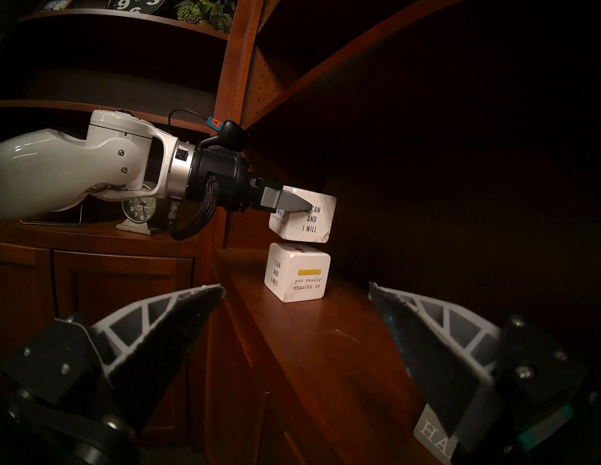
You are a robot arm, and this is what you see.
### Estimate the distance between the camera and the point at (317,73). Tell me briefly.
Looks like 23.2 cm.

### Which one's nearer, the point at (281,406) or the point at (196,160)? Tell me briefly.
The point at (281,406), I think.

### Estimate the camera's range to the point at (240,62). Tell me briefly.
About 53.5 cm from the camera.

